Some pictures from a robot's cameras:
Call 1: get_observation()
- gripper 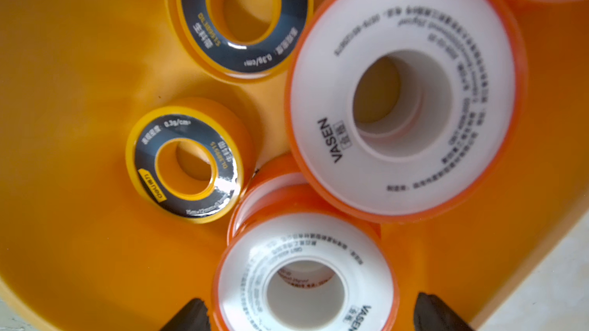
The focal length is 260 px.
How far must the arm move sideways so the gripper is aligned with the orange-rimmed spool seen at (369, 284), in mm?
Right by 21 mm
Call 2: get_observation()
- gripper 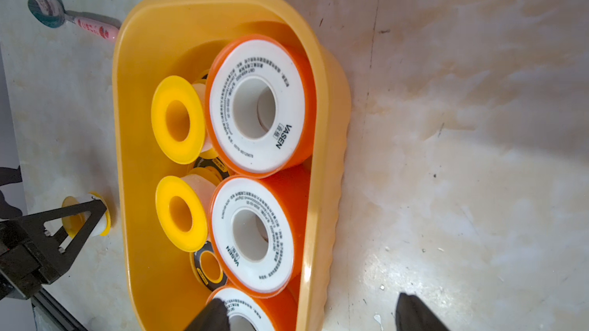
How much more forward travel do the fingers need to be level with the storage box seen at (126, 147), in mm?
Approximately 116 mm
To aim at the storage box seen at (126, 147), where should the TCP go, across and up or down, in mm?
Left by 141 mm, up by 11 mm
